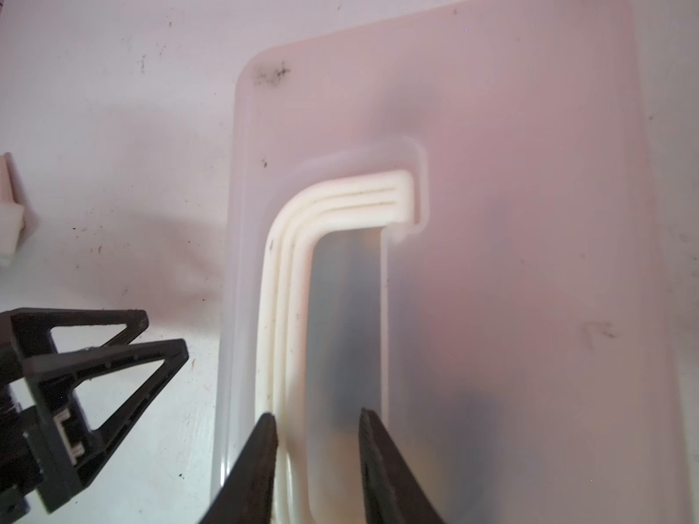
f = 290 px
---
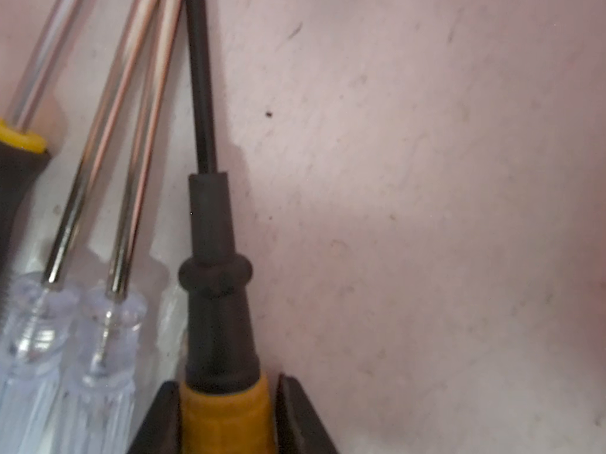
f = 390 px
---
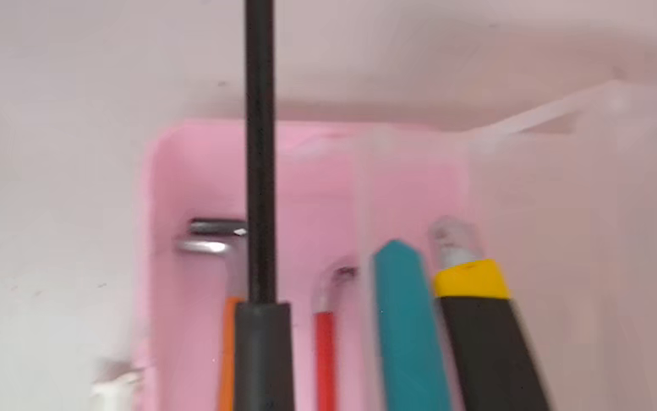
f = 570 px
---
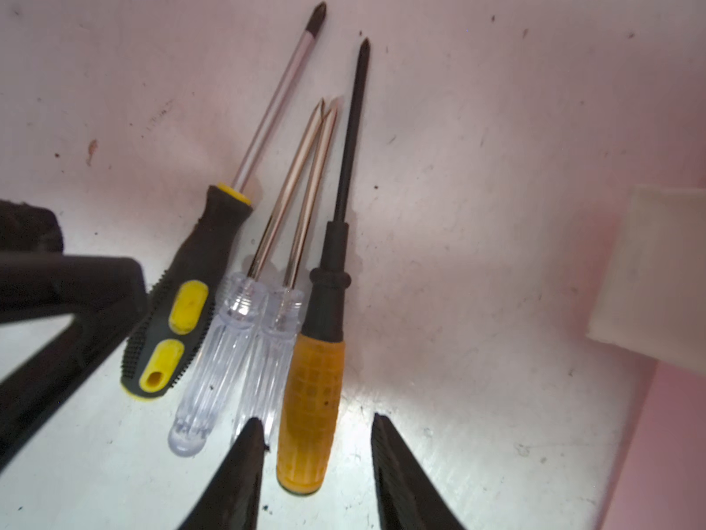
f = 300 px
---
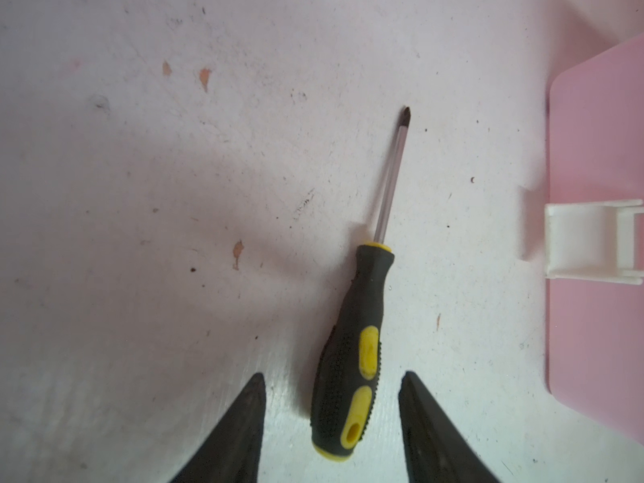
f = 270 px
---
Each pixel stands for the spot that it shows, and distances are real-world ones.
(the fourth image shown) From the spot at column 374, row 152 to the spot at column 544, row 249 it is 7 cm.
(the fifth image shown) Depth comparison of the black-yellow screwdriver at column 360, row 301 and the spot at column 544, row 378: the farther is the spot at column 544, row 378.
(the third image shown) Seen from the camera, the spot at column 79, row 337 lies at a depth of 29 cm.
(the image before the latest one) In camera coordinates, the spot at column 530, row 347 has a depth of 13 cm.
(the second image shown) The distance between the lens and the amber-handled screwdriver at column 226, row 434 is 8 cm.
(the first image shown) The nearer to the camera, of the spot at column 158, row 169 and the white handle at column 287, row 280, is the white handle at column 287, row 280.
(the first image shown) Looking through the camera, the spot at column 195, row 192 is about 27 cm away.
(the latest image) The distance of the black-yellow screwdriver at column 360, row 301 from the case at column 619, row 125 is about 21 cm.
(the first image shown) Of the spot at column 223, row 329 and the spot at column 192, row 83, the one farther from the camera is the spot at column 192, row 83.
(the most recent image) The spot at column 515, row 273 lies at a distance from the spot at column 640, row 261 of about 6 cm.
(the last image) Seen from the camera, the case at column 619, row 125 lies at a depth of 17 cm.
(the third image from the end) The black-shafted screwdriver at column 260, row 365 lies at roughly 8 cm from the camera.
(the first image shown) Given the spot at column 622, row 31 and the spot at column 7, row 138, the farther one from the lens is the spot at column 7, row 138.
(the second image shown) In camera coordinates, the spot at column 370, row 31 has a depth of 9 cm.
